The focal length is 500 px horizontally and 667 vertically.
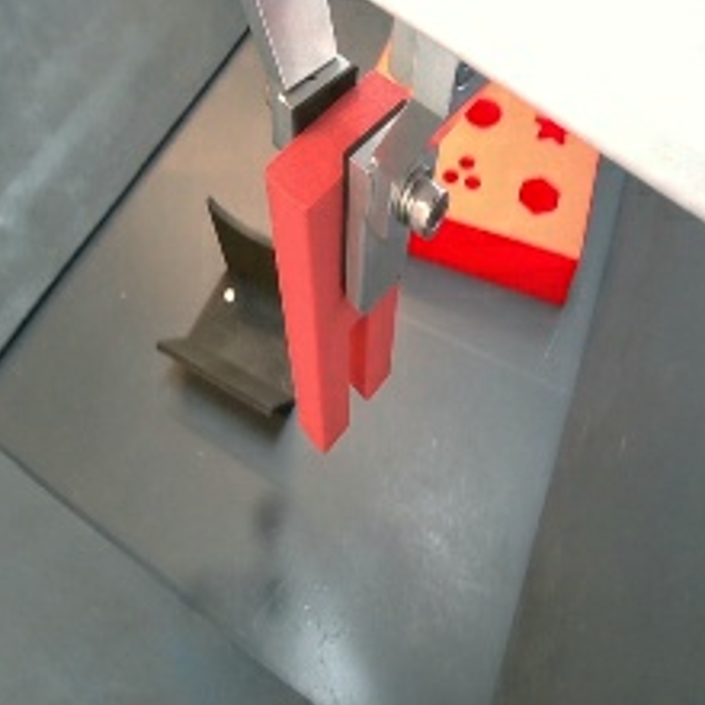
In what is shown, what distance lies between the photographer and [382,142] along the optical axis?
11.2cm

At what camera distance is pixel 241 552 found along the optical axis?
1.261 feet

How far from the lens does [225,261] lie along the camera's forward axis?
486mm

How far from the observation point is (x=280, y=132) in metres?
0.130

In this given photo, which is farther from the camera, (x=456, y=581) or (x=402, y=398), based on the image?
(x=402, y=398)

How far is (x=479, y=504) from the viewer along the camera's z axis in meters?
0.388

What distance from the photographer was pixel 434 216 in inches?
4.35

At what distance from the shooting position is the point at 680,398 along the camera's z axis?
0.336 meters

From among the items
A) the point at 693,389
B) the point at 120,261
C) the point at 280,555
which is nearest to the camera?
the point at 693,389

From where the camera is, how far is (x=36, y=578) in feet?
1.094

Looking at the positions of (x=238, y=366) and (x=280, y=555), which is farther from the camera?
(x=238, y=366)

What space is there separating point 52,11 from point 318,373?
57.4 cm

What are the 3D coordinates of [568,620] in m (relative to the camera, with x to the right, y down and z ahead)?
(0.133, 0.124, 0.315)

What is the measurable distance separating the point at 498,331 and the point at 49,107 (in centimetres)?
50.1

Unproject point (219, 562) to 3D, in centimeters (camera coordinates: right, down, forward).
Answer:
(-10.3, 12.2, 38.2)

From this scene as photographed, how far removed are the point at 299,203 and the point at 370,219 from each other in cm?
1.8

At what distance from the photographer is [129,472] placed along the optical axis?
41.9cm

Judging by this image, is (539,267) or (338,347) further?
(539,267)

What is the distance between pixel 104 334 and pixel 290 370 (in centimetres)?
19.8

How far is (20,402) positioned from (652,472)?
0.523 metres

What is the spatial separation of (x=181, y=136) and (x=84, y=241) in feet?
0.498

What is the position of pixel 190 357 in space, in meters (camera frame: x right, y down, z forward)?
(-0.139, 0.003, 0.422)

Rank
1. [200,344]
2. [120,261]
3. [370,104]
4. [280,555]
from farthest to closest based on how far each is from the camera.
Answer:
[120,261]
[200,344]
[280,555]
[370,104]
